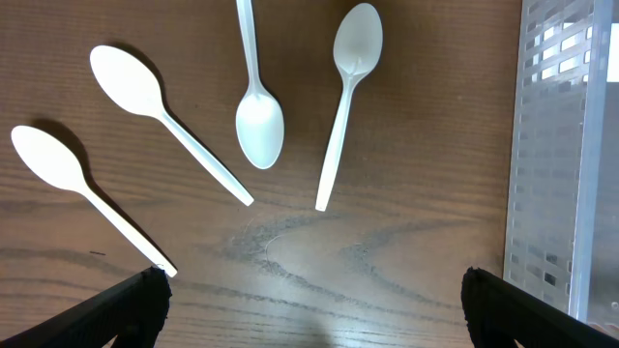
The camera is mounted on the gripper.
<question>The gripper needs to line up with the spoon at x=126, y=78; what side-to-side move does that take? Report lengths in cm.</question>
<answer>14.7 cm to the left.</answer>
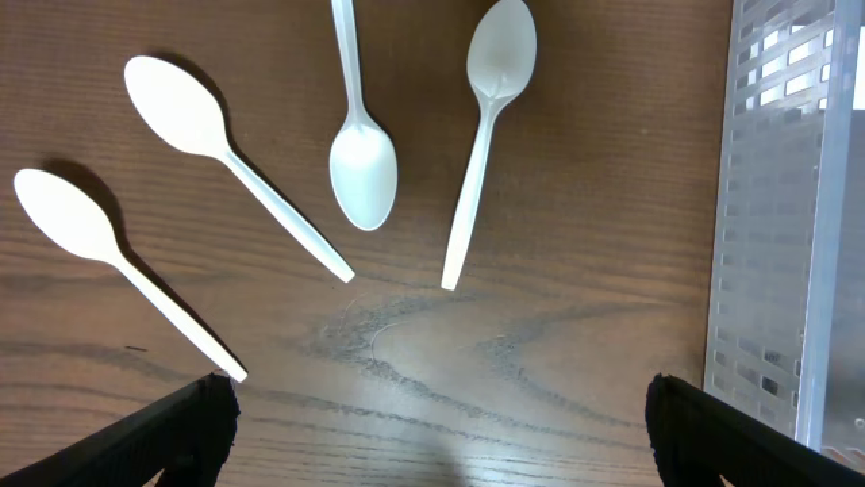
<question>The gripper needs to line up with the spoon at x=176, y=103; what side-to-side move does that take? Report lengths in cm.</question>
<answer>14.6 cm to the left.</answer>
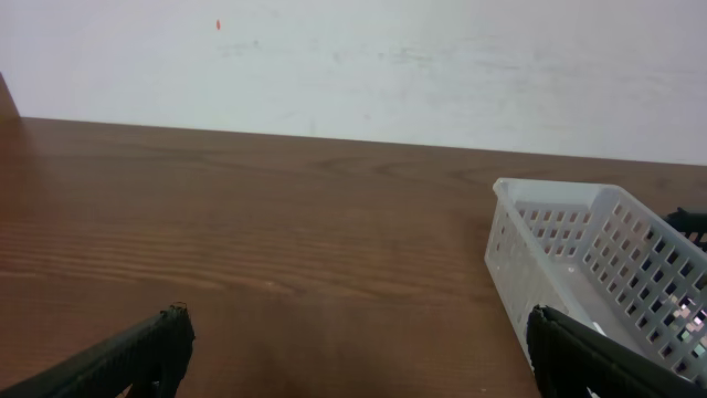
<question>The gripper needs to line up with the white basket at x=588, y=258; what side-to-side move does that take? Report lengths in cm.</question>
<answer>23.6 cm to the right.</answer>
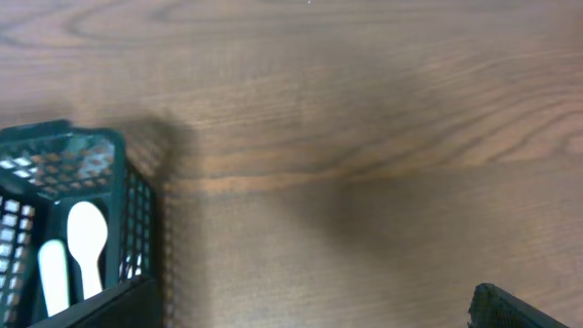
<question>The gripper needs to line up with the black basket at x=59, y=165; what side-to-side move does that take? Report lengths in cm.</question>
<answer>20.7 cm to the left.</answer>
